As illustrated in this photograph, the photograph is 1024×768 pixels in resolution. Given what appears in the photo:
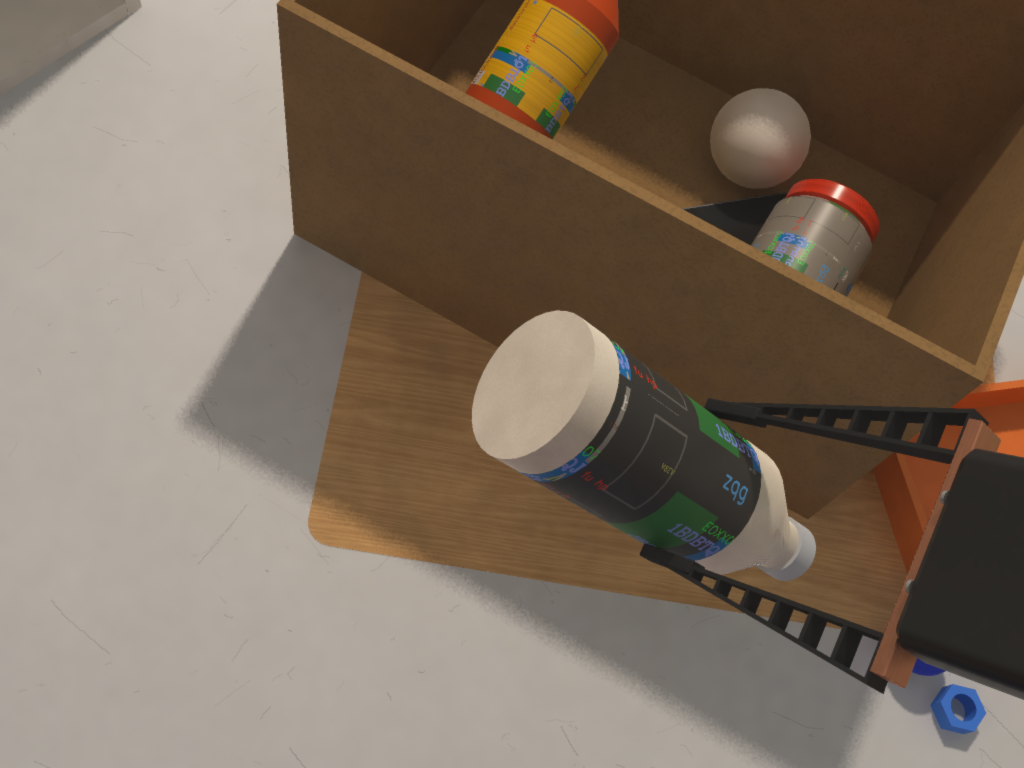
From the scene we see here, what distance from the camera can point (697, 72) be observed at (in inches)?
33.81

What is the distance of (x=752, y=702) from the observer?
2.186 ft

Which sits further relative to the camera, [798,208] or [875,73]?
[875,73]

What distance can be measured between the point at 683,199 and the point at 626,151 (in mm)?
57

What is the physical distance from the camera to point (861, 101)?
80.3 centimetres

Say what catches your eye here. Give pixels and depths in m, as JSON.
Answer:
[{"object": "ball", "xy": [760, 138], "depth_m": 0.766}, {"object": "nut", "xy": [968, 704], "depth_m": 0.678}]

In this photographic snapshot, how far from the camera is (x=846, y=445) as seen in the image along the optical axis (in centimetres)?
62.7

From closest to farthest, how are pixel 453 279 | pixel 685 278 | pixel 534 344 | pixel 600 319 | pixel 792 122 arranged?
1. pixel 534 344
2. pixel 685 278
3. pixel 600 319
4. pixel 453 279
5. pixel 792 122

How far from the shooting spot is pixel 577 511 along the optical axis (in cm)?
70.1

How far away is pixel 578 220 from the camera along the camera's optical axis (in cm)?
58.0

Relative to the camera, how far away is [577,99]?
683 millimetres

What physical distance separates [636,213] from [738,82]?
0.349m

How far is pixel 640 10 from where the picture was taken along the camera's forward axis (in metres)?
0.837

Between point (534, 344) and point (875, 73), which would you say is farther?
point (875, 73)

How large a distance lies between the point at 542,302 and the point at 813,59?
303mm

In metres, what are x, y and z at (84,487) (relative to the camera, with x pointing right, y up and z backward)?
(-0.261, -0.063, -0.663)

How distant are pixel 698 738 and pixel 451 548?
0.188 meters

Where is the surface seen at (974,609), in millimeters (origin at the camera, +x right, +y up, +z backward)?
(150, -73, -354)
